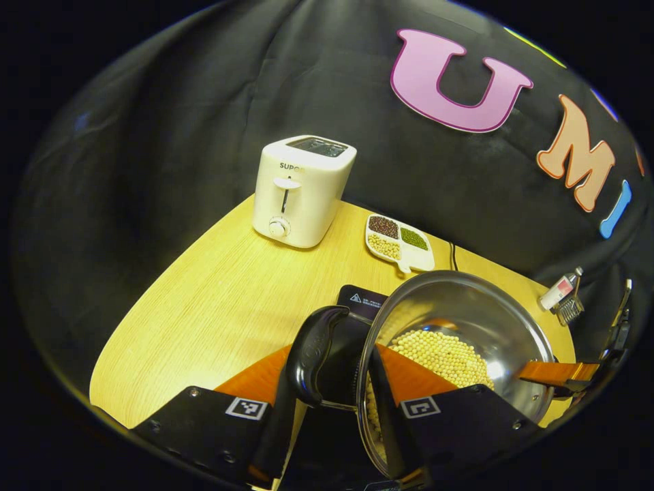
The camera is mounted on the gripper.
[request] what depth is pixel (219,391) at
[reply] 64 mm
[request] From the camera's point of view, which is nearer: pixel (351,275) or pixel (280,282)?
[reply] pixel (280,282)
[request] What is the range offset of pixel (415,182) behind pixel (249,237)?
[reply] 116 mm
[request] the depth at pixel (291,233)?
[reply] 322 mm
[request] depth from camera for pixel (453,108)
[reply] 308 mm
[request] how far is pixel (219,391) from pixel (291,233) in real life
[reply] 274 mm
